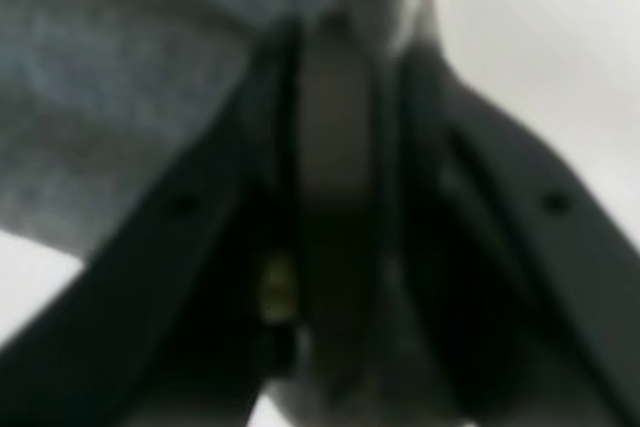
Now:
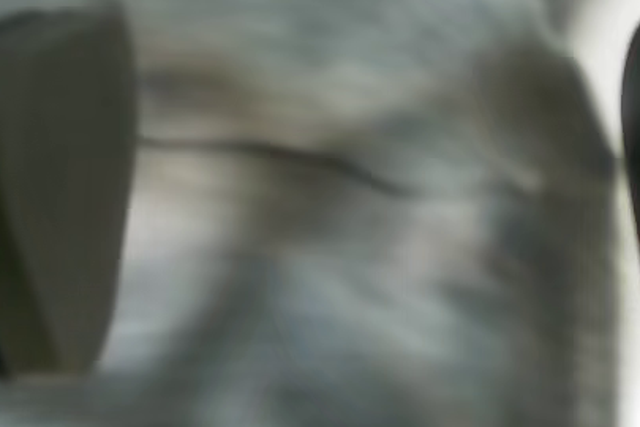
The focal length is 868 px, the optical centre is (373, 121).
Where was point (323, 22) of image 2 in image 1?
out of view
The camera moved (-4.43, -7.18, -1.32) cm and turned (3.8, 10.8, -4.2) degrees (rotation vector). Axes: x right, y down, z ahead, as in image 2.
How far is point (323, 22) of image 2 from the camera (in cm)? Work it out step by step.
In image 1: out of view, so can't triangulate
Depth ≈ 11.3 cm
